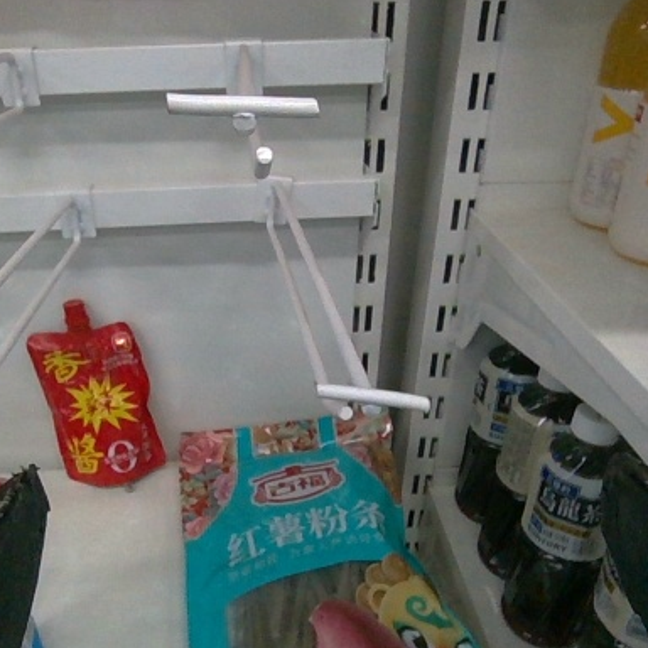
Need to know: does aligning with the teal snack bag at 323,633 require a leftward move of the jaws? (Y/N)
N
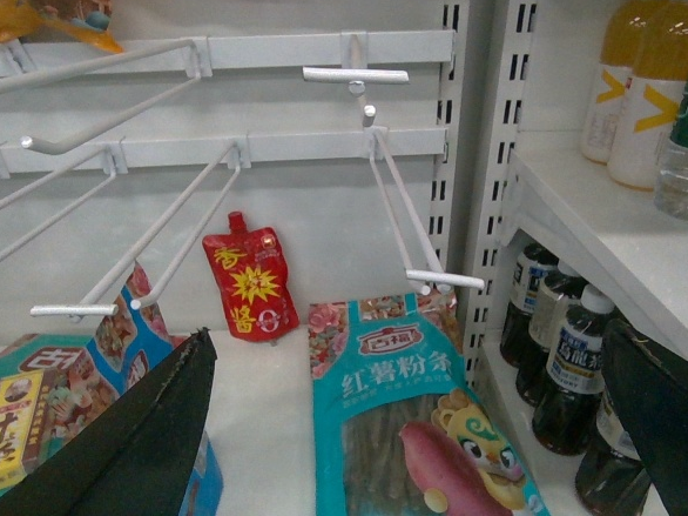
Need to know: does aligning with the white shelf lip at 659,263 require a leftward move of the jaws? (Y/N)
N
